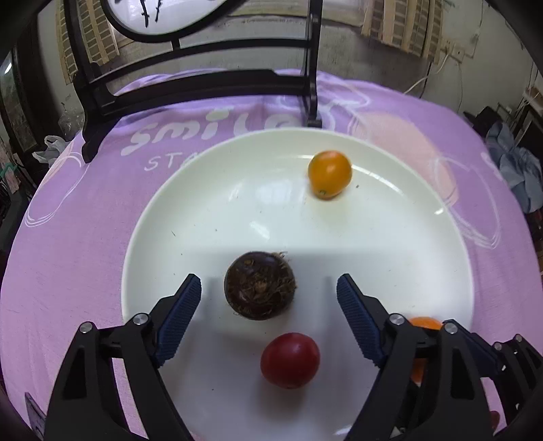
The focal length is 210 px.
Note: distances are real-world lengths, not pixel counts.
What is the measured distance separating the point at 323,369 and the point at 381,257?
3.69 inches

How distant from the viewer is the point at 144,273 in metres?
0.118

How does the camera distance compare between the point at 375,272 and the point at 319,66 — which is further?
the point at 319,66

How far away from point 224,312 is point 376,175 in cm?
17.4

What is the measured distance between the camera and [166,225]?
143 mm

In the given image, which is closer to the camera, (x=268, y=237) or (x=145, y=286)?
(x=145, y=286)

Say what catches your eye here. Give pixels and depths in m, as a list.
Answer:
- small yellow-orange fruit (330,174): 0.153 m
- white plate (163,210): 0.142 m
- black stand (200,88): 0.233 m
- red fruit (290,360): 0.085 m
- brown hairy fruit (259,285): 0.112 m

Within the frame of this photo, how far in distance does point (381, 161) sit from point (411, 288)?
117 mm

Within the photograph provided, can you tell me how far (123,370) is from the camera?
0.098 meters

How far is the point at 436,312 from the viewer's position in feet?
0.362

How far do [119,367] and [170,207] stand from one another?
5.39 inches

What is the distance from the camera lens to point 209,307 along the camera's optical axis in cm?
12.6

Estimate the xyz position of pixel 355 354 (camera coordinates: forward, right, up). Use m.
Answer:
(0.108, 0.057, -0.086)

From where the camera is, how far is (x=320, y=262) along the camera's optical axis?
0.145 meters

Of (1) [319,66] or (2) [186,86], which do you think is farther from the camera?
(1) [319,66]

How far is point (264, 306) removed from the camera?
10.7 cm

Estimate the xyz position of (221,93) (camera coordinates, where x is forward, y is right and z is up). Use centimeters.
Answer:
(23.9, -6.3, 17.6)

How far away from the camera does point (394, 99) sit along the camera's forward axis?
0.276m
